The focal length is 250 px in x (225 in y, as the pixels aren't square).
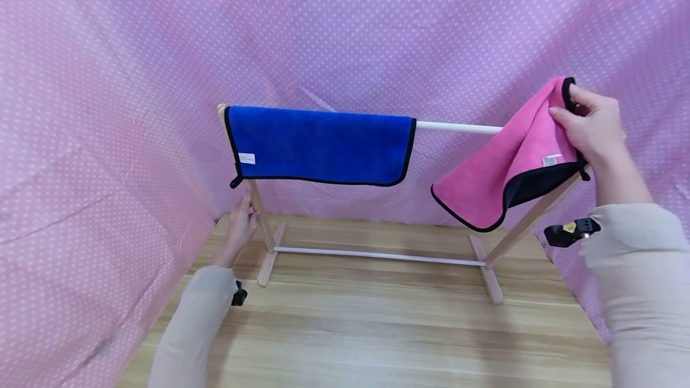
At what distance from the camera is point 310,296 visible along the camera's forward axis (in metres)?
0.607

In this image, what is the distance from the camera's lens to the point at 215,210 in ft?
2.521

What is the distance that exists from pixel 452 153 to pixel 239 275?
24.28 inches

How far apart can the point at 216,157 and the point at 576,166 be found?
0.728 metres

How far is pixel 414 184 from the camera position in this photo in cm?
65.1

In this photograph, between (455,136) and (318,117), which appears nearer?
(318,117)

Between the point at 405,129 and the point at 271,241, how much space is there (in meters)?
0.478

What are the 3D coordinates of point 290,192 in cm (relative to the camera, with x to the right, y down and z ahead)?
(-16.8, -0.8, 71.7)

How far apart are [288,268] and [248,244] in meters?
0.150

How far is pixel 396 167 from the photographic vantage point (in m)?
0.419

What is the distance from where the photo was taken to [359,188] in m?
0.698

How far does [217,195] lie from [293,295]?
1.273 ft

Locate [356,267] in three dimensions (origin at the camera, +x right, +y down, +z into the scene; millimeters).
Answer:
(21, 219, 678)

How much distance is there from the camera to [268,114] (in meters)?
0.381

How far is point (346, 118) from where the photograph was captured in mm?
378

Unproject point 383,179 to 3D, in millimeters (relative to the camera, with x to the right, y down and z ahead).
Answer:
(62, -30, 440)

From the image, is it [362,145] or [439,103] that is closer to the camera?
[362,145]

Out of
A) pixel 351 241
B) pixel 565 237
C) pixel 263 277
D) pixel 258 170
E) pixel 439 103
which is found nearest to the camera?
pixel 565 237

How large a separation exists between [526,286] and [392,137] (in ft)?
1.963

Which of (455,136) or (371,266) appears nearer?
(455,136)

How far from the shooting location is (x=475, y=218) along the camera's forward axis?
0.460 meters

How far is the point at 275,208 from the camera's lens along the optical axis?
80.1cm

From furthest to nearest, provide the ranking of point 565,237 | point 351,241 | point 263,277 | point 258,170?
1. point 351,241
2. point 263,277
3. point 258,170
4. point 565,237
